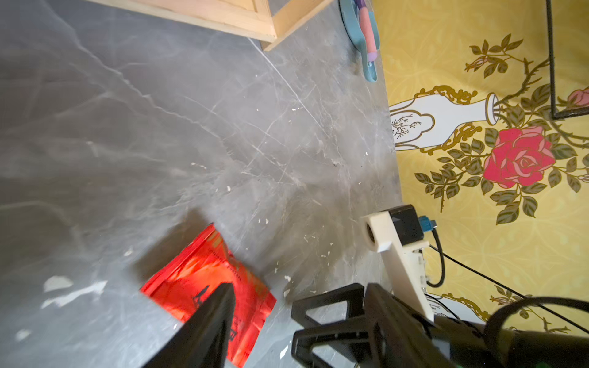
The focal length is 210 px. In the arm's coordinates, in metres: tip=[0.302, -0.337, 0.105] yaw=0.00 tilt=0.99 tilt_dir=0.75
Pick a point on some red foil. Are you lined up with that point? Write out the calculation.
Red foil: at (204, 277)
Where the gripper would land, going straight down: (209, 263)
Offset right in the picture ≈ -0.003 m
Offset up in the picture ≈ -0.008 m
Picture right, in the arm's axes = (cos(yaw), sin(yaw)) = (cos(0.00), sin(0.00)) = (1.000, 0.000)
Picture up, in the arm's axes = (-sin(yaw), cos(yaw)) = (0.000, 1.000)
Move = offset right * picture right + offset up * picture up = -0.003 * (1.000, 0.000) + (-0.008) * (0.000, 1.000) = (-0.003, -0.008) m
Target = tip + move = (0.302, -0.337) + (-0.003, -0.008) = (0.299, -0.345) m
Length of the move = sqrt((-0.003)^2 + (-0.008)^2) = 0.009 m
Lined up (within 0.02 m)? 0.009 < 0.02, so yes
